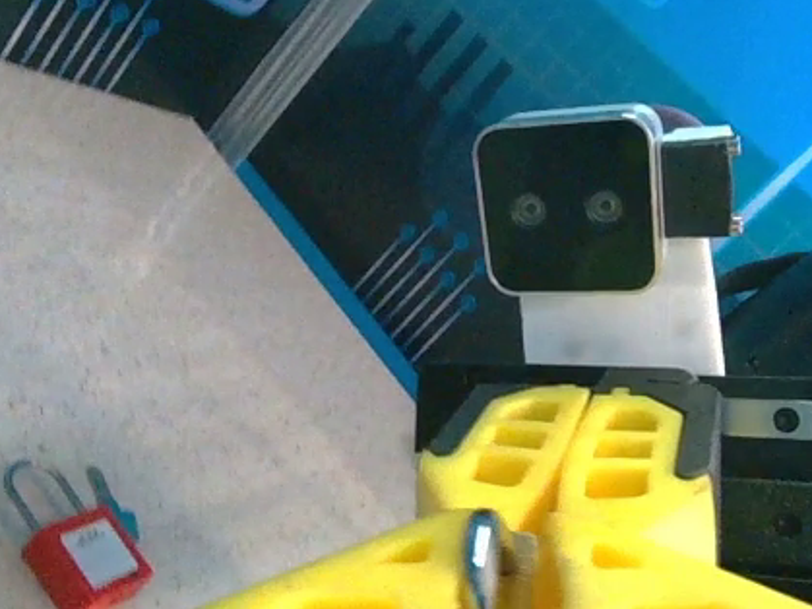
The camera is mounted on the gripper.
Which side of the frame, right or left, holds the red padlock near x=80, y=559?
Left
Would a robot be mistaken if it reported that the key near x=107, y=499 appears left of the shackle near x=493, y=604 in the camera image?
No
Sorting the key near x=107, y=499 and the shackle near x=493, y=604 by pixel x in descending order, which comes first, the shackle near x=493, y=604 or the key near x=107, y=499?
The shackle
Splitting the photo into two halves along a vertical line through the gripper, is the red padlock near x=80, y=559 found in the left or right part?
Left
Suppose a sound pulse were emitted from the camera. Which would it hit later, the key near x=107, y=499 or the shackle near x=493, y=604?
The key
